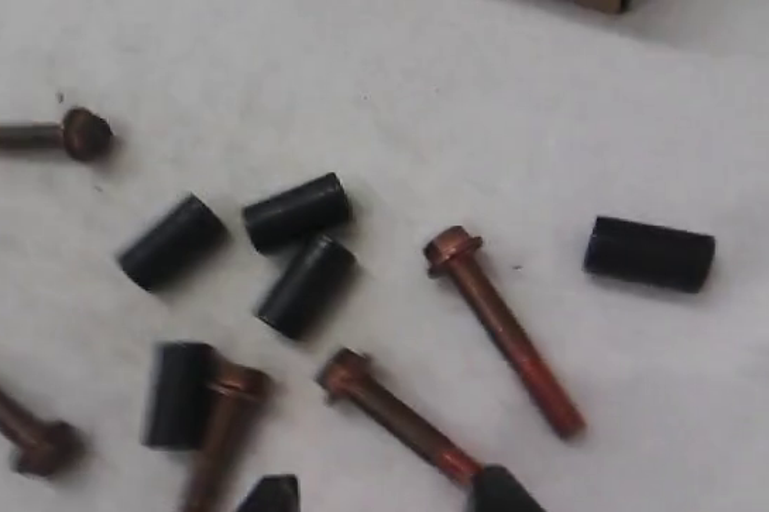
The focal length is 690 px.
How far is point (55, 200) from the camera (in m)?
0.25
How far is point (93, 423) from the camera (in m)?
0.22
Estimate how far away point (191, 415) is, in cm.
20.5
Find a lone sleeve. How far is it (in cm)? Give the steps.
Pixel: (651, 254)
Opposite edges: (643, 284), (655, 226)
Span in pixels = √((655 − 643)² + (284 − 226)²) = 59 px
Actual span ≈ 1.7 cm
Depth = focal length × actual span ÷ span in pixels = 690 × 1.7 ÷ 59 = 19.9 cm
